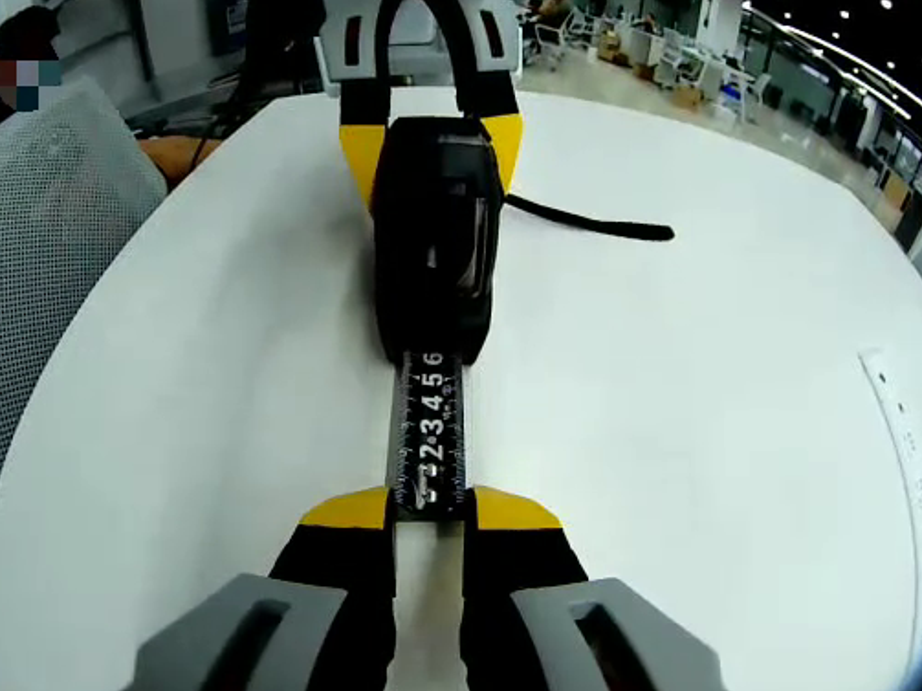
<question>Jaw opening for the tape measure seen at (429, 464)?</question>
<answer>~2.3 centimeters</answer>
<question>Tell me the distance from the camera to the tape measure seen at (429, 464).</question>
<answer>~12.1 centimeters</answer>
